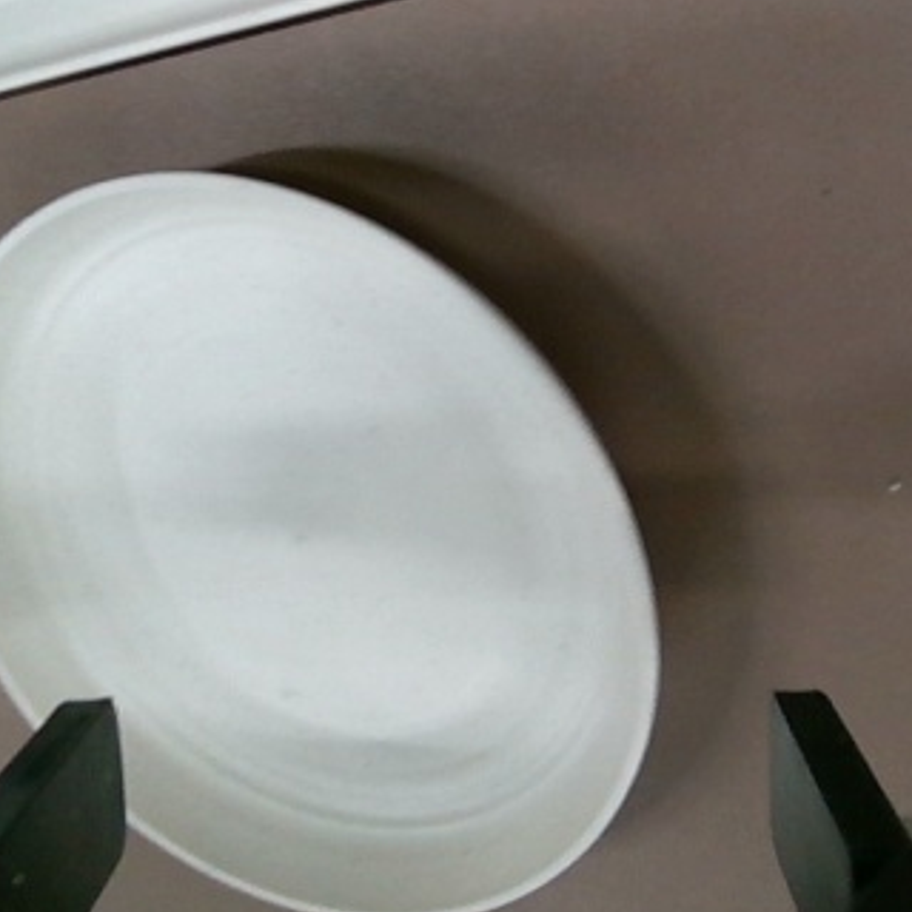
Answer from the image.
How far does the TCP still need to travel forward to reach the level of the plate at pixel (269, 494)?
~11.9 centimeters.

does the tool need to go right to center on the plate at pixel (269, 494)
(yes/no)
No.

